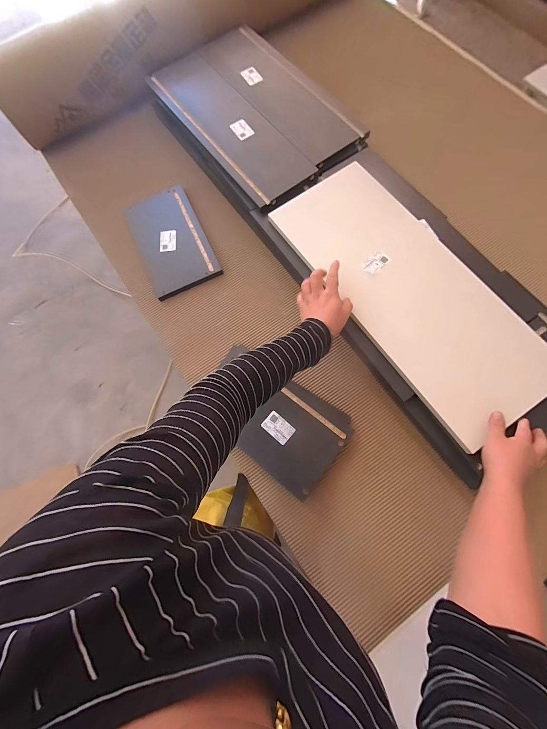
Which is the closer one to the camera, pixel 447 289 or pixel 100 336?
pixel 447 289

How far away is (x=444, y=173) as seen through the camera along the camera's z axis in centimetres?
102.3

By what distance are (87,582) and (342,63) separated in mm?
1335

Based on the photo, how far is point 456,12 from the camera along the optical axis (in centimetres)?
176.0

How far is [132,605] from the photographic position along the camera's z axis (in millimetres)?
158

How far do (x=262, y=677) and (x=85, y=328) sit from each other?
176.8cm

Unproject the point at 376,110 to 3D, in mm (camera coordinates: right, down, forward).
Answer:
(343, -847, 982)

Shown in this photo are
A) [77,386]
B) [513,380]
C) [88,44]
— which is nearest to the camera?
[513,380]

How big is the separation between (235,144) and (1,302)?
5.463 ft

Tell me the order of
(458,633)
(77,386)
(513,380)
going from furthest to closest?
(77,386), (513,380), (458,633)

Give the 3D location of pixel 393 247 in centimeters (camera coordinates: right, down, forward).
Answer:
(28.0, -27.2, 68.8)

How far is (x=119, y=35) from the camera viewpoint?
0.748m

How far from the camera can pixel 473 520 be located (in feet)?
1.340

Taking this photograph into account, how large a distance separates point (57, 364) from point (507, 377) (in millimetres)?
1866

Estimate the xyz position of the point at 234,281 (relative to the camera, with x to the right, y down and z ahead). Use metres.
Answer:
(-0.097, -0.210, 0.740)

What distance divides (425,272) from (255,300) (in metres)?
0.399

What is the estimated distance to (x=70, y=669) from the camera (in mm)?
134

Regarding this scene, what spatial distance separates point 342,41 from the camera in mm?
893

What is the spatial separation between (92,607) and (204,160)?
91.0 cm

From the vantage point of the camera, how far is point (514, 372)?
0.560 metres

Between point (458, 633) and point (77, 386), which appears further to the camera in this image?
point (77, 386)

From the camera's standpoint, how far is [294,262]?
66.2 cm
